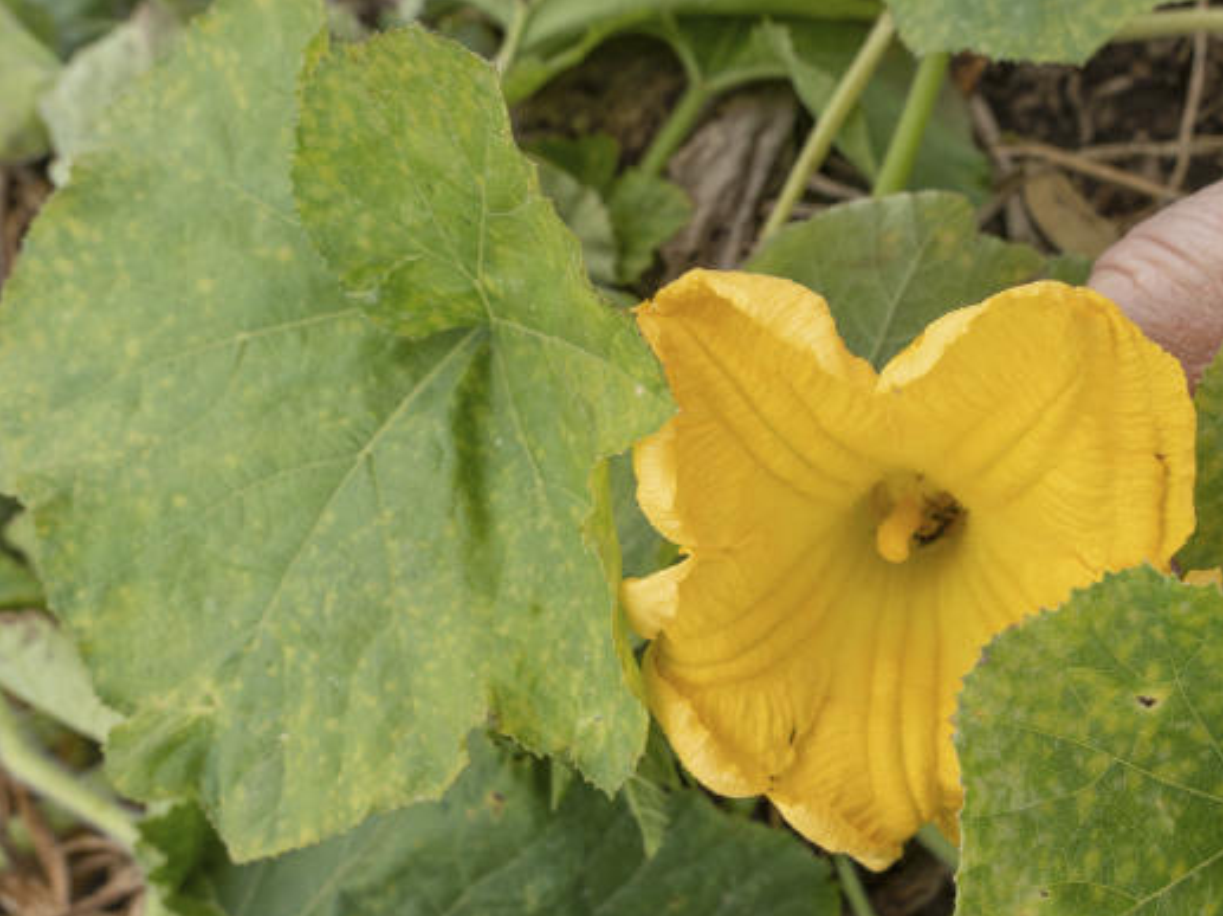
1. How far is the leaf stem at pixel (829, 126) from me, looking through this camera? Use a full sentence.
The depth of the leaf stem at pixel (829, 126) is 564 mm.
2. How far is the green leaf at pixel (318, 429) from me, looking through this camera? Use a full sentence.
The depth of the green leaf at pixel (318, 429) is 448 mm.
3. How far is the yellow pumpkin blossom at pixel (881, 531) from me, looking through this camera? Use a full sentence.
The depth of the yellow pumpkin blossom at pixel (881, 531) is 411 mm.
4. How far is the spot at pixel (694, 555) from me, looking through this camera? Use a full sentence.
The depth of the spot at pixel (694, 555) is 376 mm.
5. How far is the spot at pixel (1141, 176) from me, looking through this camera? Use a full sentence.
The depth of the spot at pixel (1141, 176) is 608 mm.
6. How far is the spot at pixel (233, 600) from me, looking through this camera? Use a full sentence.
The depth of the spot at pixel (233, 600) is 449 mm.
